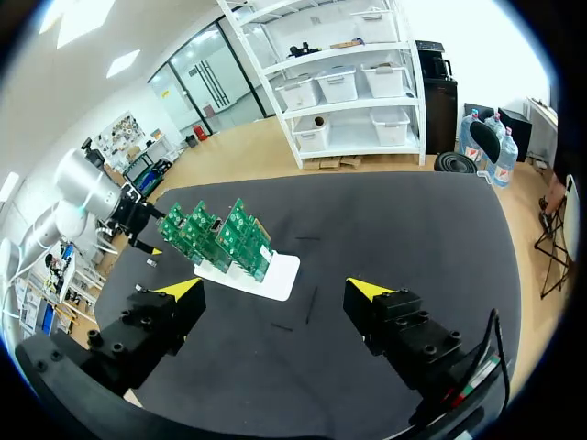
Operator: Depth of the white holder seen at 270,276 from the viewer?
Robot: Approx. 31.3 cm
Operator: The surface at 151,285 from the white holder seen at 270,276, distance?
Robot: Approx. 35.2 cm
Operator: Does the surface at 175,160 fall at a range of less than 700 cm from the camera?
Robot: Yes
